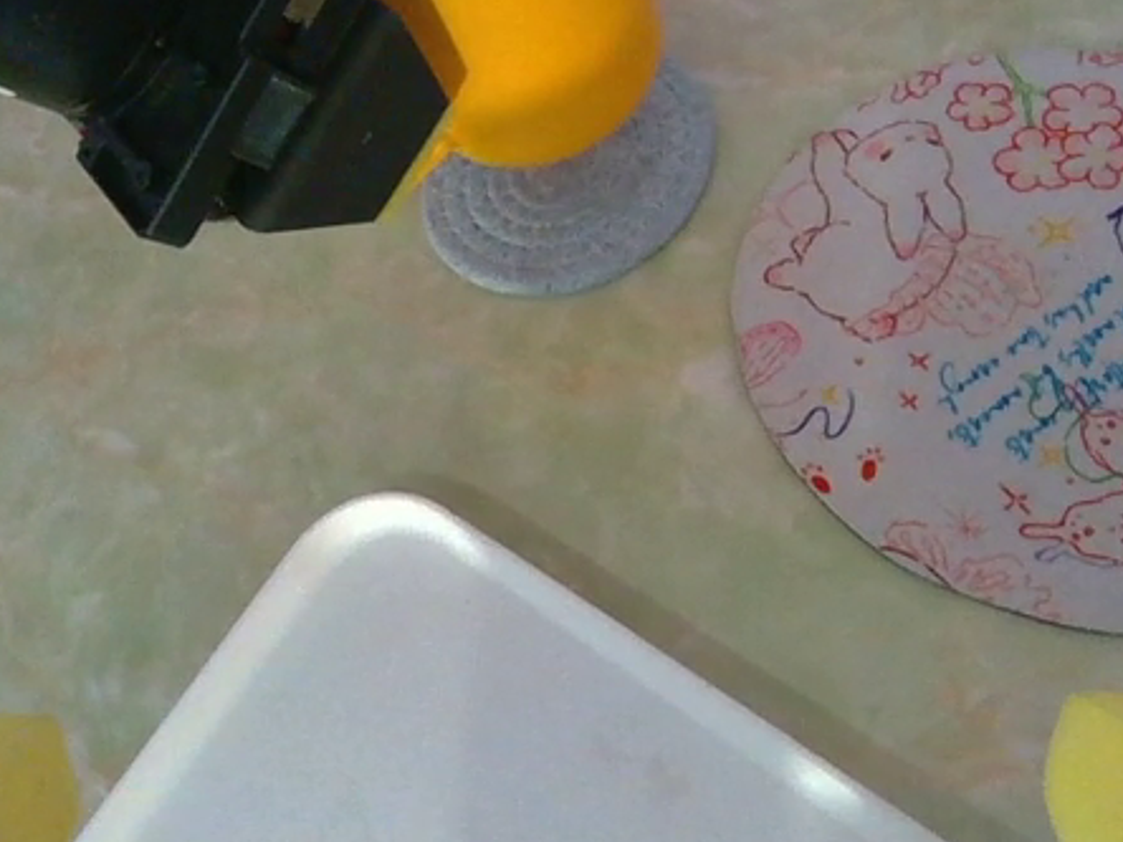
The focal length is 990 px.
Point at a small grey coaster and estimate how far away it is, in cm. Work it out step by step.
Pixel: (585, 211)
Endpoints: (440, 260), (718, 136)
Size in the image = sqrt((718 - 440)**2 + (260 - 136)**2) = 304 px
Actual size ~ 10.2 cm
Distance = focal length * actual size / size in the image = 990 * 10.2 / 304 = 33.2 cm
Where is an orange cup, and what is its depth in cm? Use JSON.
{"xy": [529, 11], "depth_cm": 23.8}
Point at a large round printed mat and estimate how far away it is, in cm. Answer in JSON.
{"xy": [1053, 352], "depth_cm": 26.2}
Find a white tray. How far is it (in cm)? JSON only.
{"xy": [486, 795], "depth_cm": 25.6}
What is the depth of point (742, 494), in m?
0.274
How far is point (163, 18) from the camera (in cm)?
18.9
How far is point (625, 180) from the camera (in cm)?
32.9
